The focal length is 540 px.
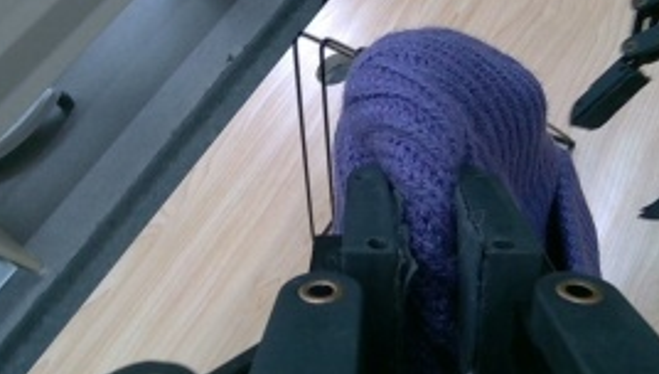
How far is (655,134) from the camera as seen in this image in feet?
1.387

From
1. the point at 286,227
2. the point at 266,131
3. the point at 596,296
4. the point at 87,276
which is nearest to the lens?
the point at 596,296

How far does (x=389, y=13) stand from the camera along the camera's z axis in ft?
2.042

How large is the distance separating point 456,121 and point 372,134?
0.060 ft

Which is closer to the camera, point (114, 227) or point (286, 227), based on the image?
point (286, 227)

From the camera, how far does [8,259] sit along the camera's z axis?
4.655 ft

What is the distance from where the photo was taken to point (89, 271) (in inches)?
56.17

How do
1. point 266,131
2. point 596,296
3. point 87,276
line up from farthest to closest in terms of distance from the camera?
point 87,276
point 266,131
point 596,296

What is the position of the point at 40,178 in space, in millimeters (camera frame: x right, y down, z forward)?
(-895, -28, 1714)

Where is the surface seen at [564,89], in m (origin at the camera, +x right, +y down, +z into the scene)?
(0.218, -0.090, 0.479)

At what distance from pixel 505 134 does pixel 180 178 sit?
55.99 inches

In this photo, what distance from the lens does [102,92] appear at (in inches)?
72.27

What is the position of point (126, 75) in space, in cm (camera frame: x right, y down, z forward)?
(-68.2, -37.9, 184.1)

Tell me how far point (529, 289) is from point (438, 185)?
0.090 ft

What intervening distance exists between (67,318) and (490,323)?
1490 mm

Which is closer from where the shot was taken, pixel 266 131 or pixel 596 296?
pixel 596 296

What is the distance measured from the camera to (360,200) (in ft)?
0.299

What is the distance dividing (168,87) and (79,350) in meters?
1.298

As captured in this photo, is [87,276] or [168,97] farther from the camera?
[168,97]

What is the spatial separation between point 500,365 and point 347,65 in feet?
1.812

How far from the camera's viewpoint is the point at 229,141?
612 millimetres

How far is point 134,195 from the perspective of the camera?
151.4 centimetres

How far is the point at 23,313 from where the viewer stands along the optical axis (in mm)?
1428
